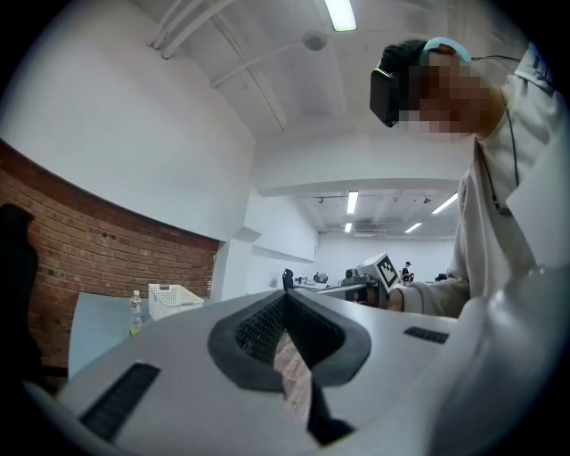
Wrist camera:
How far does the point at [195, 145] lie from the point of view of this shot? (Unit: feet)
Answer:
3.5 feet
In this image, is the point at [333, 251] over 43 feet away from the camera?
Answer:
No
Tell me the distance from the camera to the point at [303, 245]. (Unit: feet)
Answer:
14.0 feet
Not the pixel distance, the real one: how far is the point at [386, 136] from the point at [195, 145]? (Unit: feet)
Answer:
7.0 feet
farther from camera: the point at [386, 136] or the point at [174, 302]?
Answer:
The point at [386, 136]
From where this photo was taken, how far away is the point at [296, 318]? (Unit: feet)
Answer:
0.3 feet
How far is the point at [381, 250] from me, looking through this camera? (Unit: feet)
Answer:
17.3 feet
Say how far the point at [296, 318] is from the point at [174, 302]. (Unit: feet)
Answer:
3.9 feet
